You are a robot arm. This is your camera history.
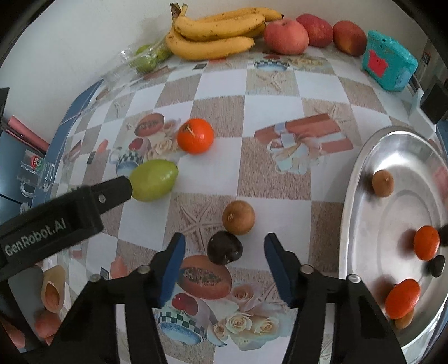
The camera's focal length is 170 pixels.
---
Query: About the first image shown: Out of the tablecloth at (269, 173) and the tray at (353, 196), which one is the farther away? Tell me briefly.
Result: The tablecloth, by depth.
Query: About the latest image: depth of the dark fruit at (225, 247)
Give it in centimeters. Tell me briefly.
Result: About 12.2 centimetres from the camera.
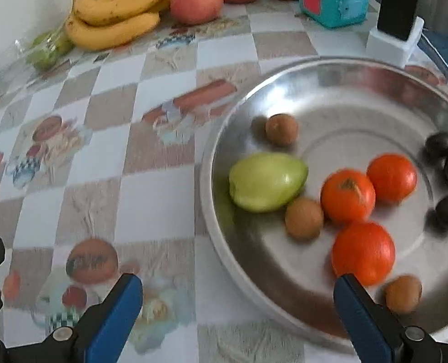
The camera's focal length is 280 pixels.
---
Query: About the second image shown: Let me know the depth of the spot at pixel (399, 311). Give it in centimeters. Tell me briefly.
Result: 12.9 centimetres, roughly.
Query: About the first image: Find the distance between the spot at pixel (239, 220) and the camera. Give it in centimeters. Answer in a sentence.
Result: I'd estimate 12.3 centimetres.
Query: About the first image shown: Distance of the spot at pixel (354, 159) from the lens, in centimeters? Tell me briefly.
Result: 13.2 centimetres or so.
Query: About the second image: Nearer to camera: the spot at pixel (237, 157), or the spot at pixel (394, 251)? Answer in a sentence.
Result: The closer one is the spot at pixel (394, 251).
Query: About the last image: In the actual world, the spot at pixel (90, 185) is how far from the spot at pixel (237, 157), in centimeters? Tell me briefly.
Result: About 14.0 centimetres apart.
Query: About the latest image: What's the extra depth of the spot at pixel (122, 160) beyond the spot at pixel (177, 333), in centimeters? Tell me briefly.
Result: 8.2 centimetres behind.
